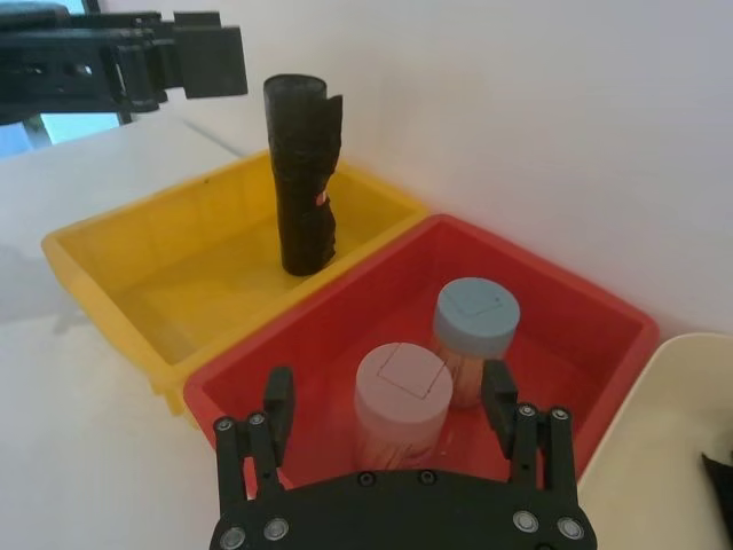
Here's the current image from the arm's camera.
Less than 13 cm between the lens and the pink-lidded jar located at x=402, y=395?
no
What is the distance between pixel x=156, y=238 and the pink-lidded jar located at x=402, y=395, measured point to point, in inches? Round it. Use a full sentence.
Pixel x=156, y=238 and the pink-lidded jar located at x=402, y=395 sit about 10 in from each other.
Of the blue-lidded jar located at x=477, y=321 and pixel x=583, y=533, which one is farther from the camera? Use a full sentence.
Between the blue-lidded jar located at x=477, y=321 and pixel x=583, y=533, the one that lies farther from the camera is the blue-lidded jar located at x=477, y=321.
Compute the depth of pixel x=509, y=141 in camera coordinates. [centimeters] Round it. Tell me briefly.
The depth of pixel x=509, y=141 is 30 cm.
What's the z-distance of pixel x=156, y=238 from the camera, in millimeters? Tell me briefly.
The camera is separated from pixel x=156, y=238 by 357 mm.
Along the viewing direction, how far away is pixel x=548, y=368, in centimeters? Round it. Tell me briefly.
The camera is separated from pixel x=548, y=368 by 31 cm.
